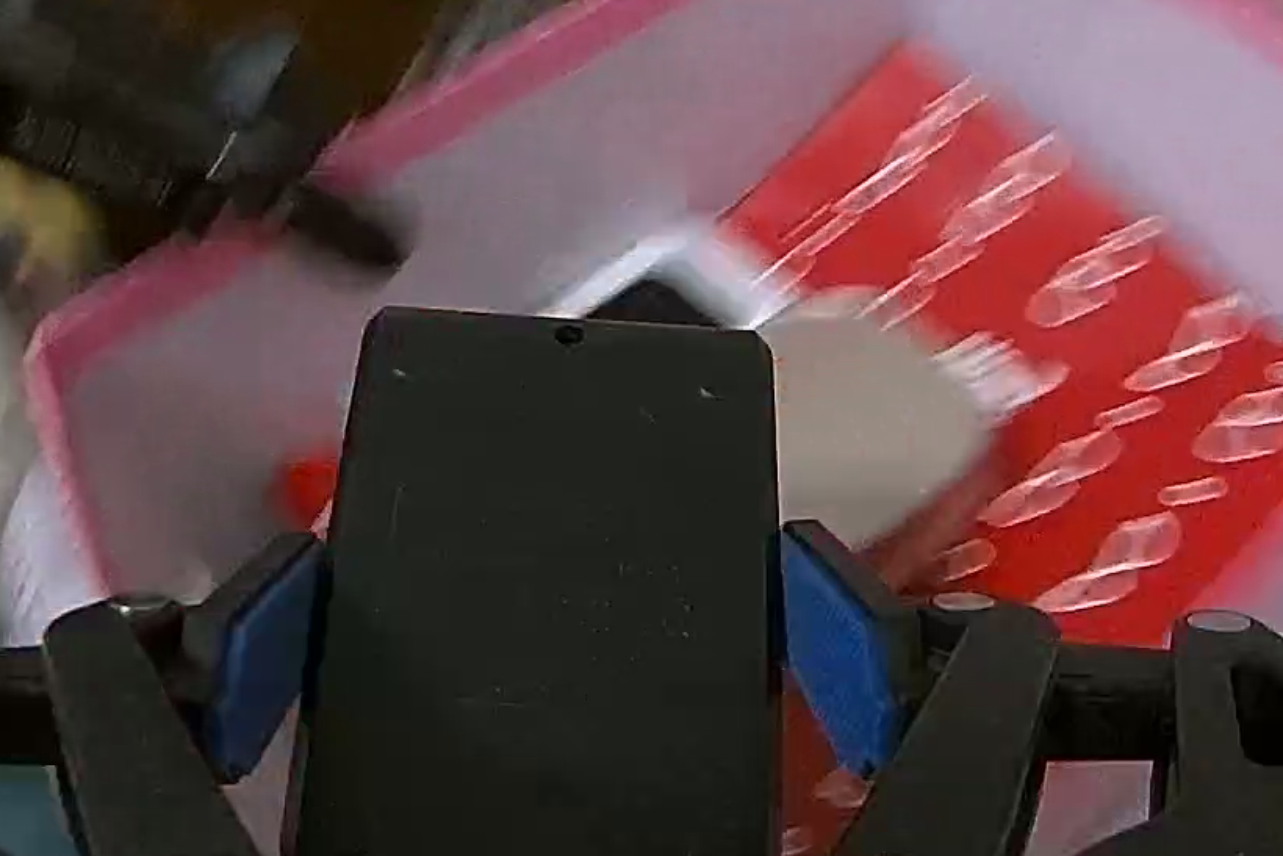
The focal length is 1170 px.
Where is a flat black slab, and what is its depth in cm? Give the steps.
Location: (548, 584)
Opposite edges: (317, 596), (777, 615)
Size in pixels = √((777 − 317)² + (615 − 596)²) = 460 px
Actual size ≈ 4.8 cm
Distance from the camera = focal length × actual size ÷ size in pixels = 1170 × 4.8 ÷ 460 = 12.2 cm
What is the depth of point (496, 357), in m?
0.143
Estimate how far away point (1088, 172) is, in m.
0.331
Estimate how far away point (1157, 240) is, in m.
0.313
